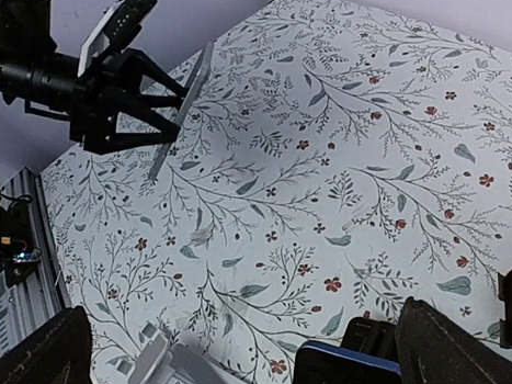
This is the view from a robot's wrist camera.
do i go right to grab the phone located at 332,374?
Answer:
Yes.
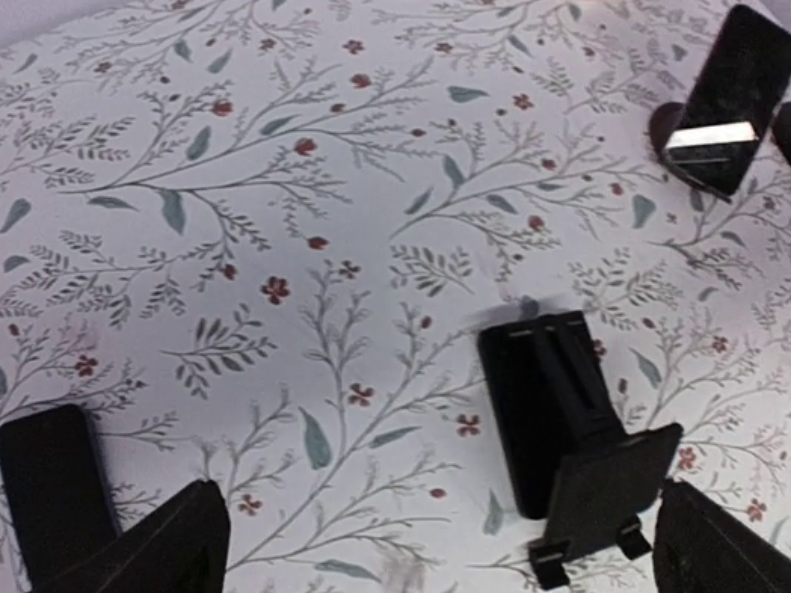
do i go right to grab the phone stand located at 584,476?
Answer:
Yes.
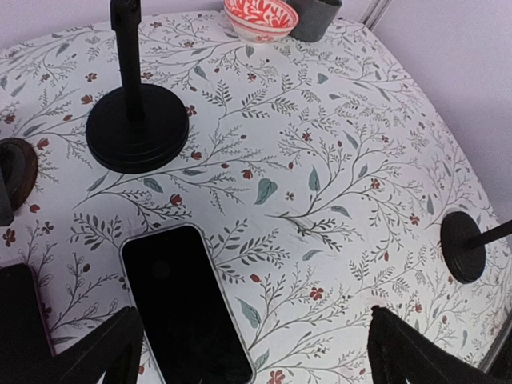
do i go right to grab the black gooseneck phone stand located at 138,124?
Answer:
No.
